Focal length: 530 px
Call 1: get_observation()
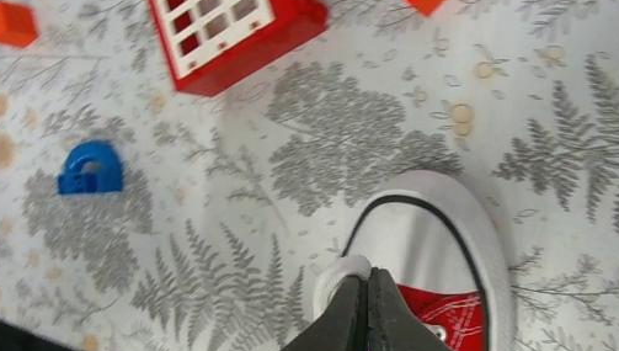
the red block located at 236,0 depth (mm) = 306
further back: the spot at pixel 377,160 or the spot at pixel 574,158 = spot at pixel 377,160
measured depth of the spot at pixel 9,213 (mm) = 489
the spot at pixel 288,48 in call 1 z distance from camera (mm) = 322
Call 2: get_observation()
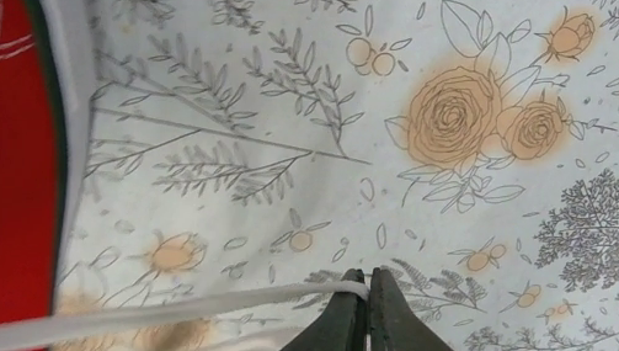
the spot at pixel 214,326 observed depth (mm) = 224
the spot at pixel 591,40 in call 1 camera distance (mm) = 236
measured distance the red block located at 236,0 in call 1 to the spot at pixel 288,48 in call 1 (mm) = 38
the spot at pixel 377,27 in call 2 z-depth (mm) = 182
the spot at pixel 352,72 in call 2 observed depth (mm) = 187
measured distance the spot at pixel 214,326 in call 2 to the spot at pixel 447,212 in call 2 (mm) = 110
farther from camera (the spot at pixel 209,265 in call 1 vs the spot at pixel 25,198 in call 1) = spot at pixel 25,198 in call 1
